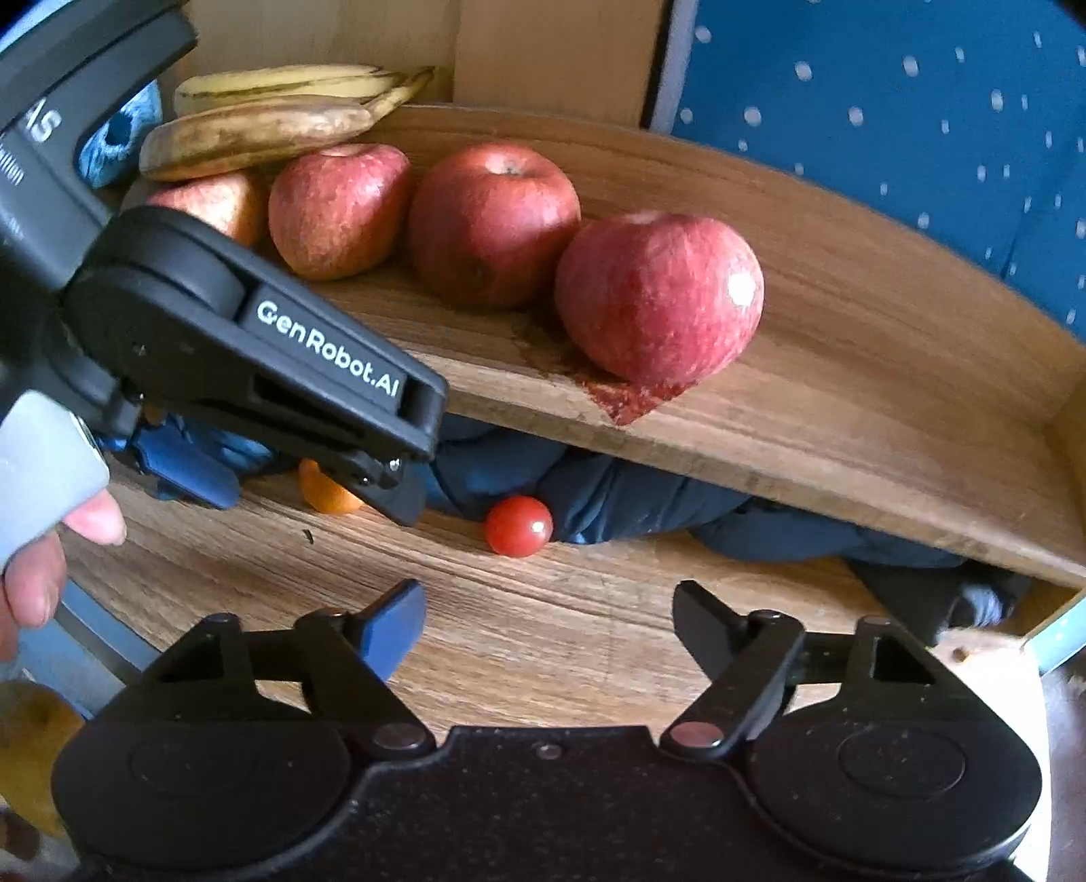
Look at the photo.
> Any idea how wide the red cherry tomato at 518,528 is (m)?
0.027 metres
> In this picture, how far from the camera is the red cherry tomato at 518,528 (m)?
0.194 metres
